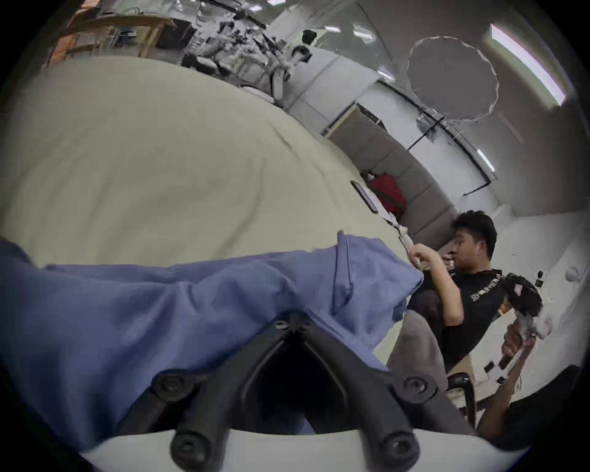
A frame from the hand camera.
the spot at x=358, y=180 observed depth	84 centimetres
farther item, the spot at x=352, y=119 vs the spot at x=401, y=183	the spot at x=352, y=119
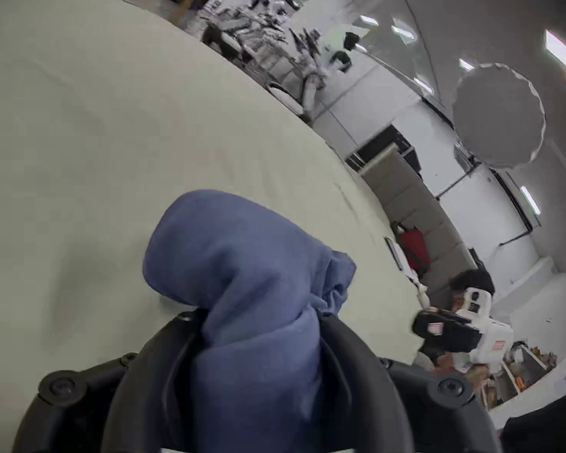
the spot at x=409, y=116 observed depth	658 centimetres
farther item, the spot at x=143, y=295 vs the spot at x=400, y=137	the spot at x=400, y=137
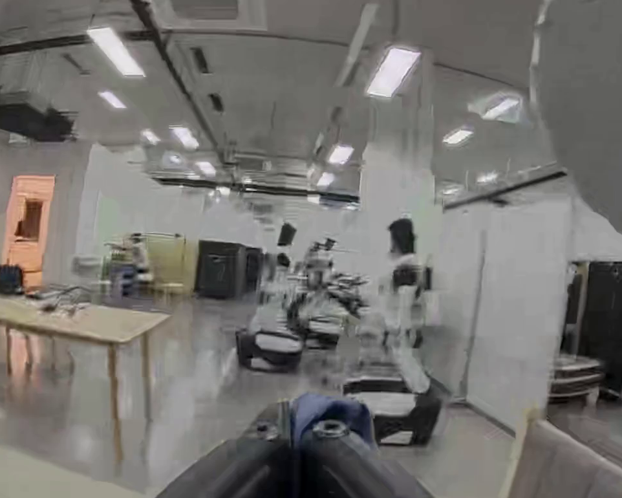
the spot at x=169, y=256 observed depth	784 centimetres
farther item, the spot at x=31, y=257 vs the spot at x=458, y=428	the spot at x=31, y=257
